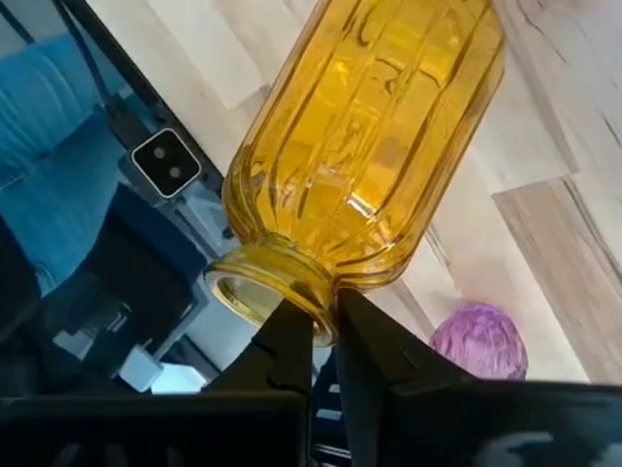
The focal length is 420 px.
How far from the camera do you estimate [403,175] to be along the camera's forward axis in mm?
109

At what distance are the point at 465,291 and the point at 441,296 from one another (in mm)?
20

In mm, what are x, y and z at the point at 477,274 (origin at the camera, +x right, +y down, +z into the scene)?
(111, 27, 290)

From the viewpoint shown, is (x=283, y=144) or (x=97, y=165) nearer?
(x=283, y=144)

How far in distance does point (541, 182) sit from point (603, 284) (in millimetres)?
76

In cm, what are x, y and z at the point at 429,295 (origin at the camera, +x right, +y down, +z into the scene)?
(8.8, 4.6, 32.4)

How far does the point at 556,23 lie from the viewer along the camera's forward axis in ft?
0.60

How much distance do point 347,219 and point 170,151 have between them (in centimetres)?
24.6

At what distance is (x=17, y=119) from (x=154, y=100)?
1.801ft

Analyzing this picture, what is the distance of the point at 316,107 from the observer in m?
0.11

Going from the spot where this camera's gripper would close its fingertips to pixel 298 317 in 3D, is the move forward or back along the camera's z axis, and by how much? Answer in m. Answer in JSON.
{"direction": "back", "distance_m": 0.022}

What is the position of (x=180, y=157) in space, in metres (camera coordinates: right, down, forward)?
(-0.100, -0.058, 0.317)

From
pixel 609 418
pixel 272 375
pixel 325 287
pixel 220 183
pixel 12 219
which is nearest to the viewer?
pixel 609 418

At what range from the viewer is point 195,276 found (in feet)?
3.80

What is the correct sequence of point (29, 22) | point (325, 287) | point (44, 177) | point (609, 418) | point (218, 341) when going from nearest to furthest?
point (609, 418) → point (325, 287) → point (44, 177) → point (29, 22) → point (218, 341)

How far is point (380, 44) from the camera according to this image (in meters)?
0.11

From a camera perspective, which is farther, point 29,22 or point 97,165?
point 29,22

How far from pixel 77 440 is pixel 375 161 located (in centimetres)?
8.8

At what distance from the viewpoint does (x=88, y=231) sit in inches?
32.80

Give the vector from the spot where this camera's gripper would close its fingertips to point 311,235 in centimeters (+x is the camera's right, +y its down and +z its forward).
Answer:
(-0.3, -1.8, -0.8)

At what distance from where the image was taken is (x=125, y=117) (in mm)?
306

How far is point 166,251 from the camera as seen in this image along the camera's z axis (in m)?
1.12

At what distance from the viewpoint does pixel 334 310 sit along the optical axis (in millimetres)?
95

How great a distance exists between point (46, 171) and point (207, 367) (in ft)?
9.03

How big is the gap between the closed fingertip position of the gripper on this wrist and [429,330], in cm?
26.5

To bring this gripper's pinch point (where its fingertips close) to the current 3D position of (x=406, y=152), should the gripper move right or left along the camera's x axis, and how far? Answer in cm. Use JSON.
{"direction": "right", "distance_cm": 2.1}

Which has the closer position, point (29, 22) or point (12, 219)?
point (12, 219)
